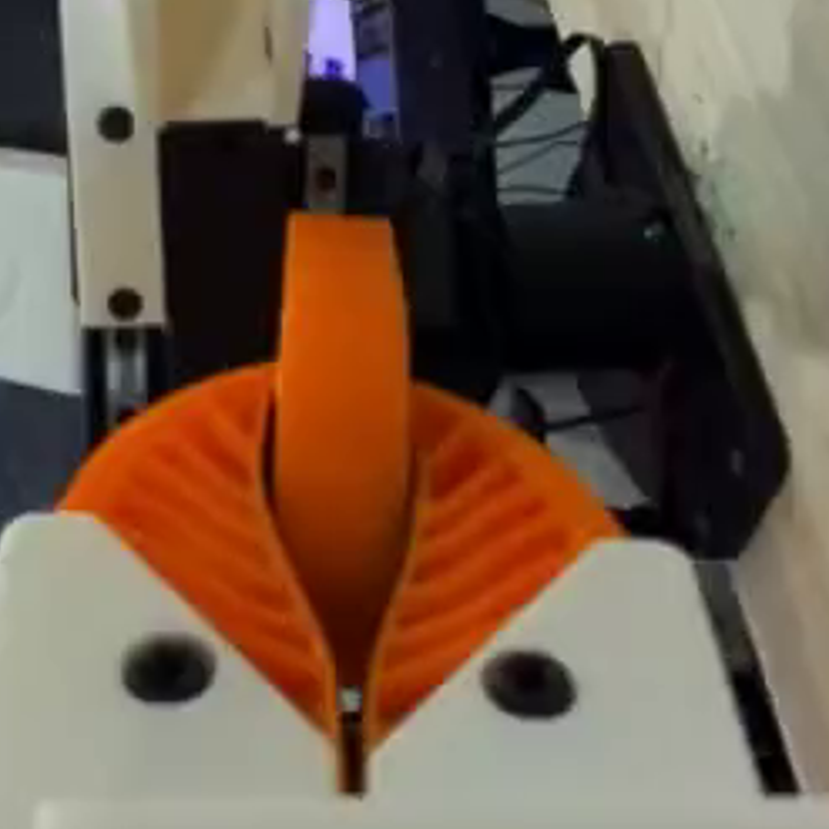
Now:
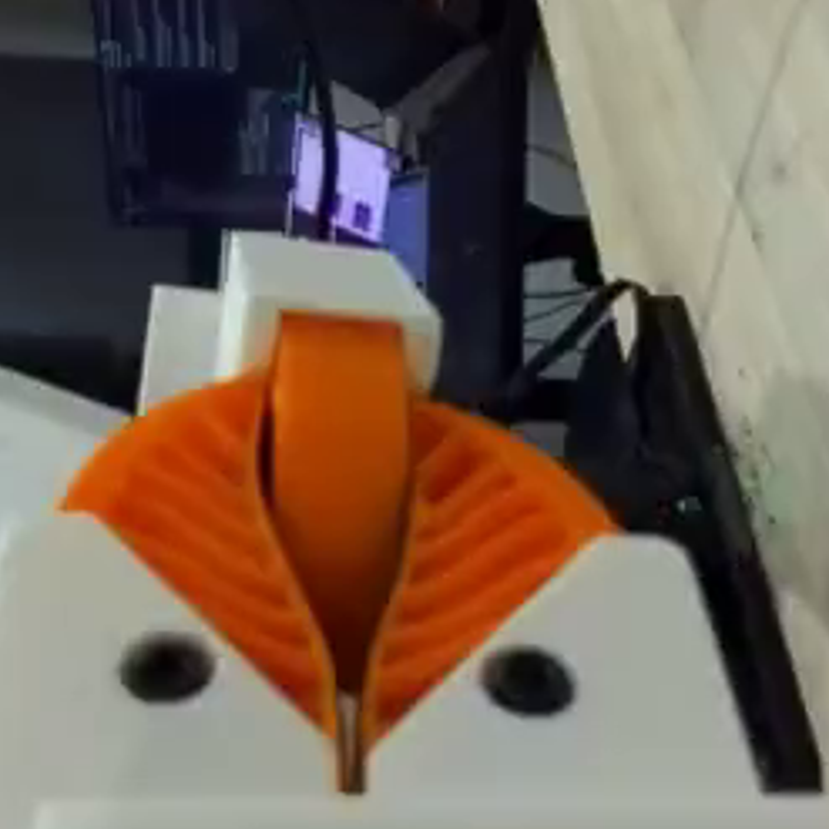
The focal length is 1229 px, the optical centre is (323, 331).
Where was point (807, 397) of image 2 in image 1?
[759, 106]
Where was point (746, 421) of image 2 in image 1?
[703, 142]
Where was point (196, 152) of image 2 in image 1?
hidden
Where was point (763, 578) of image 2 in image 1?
[729, 291]
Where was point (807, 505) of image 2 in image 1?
[763, 203]
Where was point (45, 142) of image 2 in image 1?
[8, 38]
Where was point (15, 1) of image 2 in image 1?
out of view
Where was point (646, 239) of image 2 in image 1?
out of view
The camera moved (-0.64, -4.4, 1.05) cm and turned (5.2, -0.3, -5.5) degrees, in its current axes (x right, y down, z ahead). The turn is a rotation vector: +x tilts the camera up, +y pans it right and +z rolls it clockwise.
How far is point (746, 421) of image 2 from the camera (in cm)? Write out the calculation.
In image 1: (703, 142)
Lens distortion: small
With the camera's turn undone = (703, 142) rotated by (-5.2, 0.3, 5.5) degrees = (718, 292)
Disparity in y = 292 - 421 = -129 px
Pixels from centre = 292 - 331 = -39 px
Depth = (focal length * move down - pixels from centre * move ahead) / disparity = (1229 * (-4.4) - (-39) * 1.05) / (-129) = (-5407.6 - (-40.95)) / (-129) = -5366.65 / (-129) = 41.6 cm
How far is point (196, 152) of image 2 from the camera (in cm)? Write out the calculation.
In image 1: hidden, so can't triangulate
Estimated depth ≈ 218.2 cm
